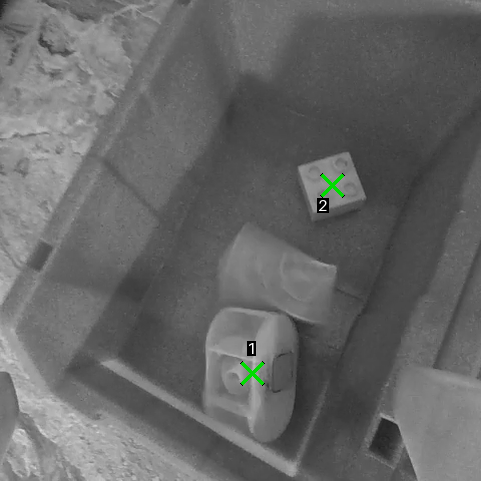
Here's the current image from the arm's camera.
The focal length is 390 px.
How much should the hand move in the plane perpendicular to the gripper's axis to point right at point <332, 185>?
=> 78 millimeters to the right, 2 millimeters up.
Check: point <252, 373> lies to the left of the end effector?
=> No.
